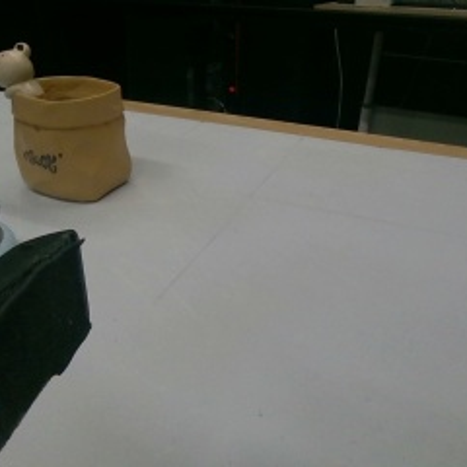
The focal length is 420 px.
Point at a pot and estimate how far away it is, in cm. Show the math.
Position in the image: (71, 141)
Endpoints: (14, 143), (122, 135)
Size in the image = sqrt((122 - 14)**2 + (143 - 135)**2) = 108 px
Real size ~ 7.8 cm
Depth = focal length * real size / size in the image = 420 * 7.8 / 108 = 30.3 cm
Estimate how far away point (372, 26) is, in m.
1.024
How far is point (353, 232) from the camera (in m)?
0.286
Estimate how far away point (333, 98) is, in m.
1.724
